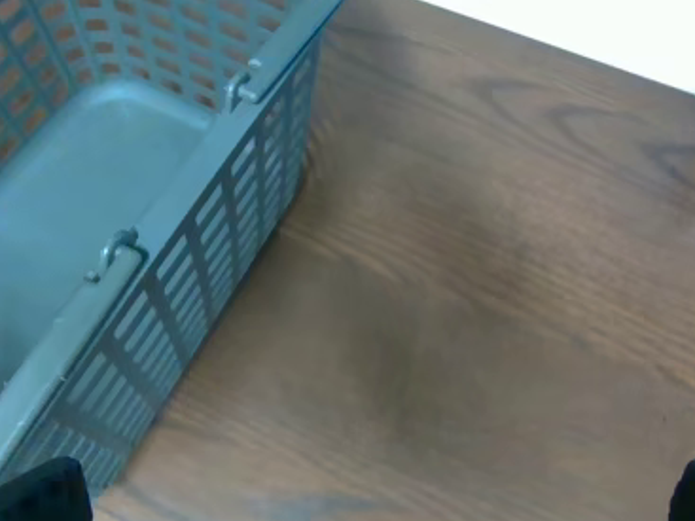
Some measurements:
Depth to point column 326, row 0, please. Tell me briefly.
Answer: Along the camera's viewing axis, point column 326, row 0 is 12.5 in out.
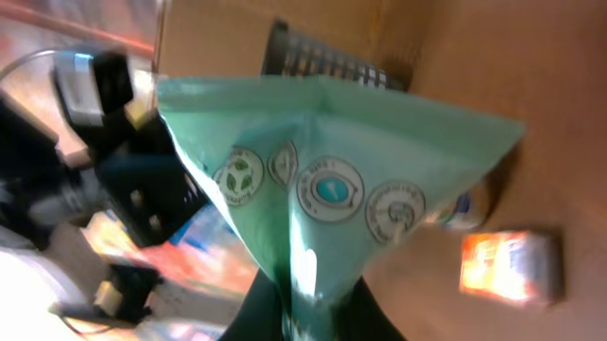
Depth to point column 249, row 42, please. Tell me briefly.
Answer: Along the camera's viewing axis, point column 249, row 42 is 35.6 in out.
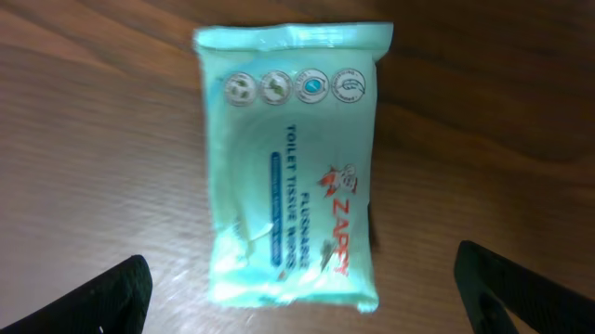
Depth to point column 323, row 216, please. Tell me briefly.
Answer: Along the camera's viewing axis, point column 323, row 216 is 4.8 in out.
